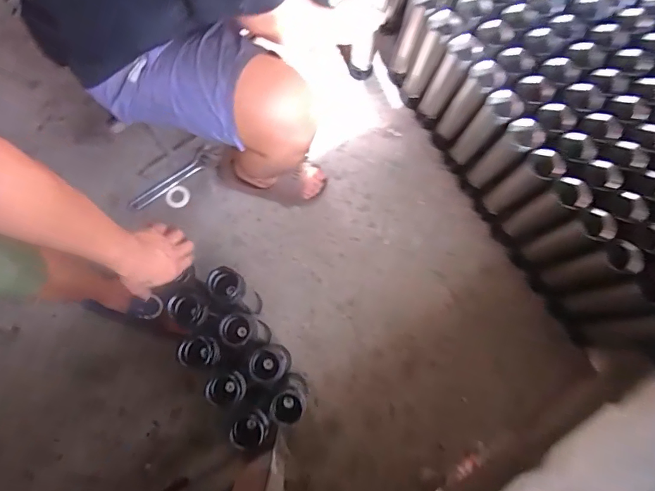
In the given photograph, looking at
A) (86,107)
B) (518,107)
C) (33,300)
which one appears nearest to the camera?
(518,107)

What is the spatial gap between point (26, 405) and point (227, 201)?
0.709 metres

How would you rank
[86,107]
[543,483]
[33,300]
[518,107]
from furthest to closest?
1. [86,107]
2. [33,300]
3. [518,107]
4. [543,483]

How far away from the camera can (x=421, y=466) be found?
102.7 centimetres

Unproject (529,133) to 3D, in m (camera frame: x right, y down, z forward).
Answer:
(0.433, -0.242, 0.953)

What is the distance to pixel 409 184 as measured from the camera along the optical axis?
1.202 m

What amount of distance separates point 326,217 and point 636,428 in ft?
2.572

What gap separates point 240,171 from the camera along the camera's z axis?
3.648ft

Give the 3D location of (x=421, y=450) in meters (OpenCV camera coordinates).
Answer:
(0.223, 0.487, 1.038)

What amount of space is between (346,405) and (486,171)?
0.674 m

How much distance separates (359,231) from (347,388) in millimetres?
402

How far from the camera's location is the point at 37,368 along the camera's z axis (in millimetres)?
1053

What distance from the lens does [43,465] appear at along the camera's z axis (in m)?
0.998

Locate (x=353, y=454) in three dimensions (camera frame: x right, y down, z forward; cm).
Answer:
(5.9, 48.5, 100.7)

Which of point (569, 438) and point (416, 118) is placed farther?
point (416, 118)

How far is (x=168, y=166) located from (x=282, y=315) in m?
0.501

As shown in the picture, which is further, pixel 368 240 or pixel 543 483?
pixel 368 240

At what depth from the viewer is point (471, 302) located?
3.681 feet

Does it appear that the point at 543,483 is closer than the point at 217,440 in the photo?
Yes

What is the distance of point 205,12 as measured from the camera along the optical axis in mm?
677

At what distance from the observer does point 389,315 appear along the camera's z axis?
1.099 m

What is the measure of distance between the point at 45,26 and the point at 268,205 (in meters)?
0.599

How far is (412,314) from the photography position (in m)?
1.100
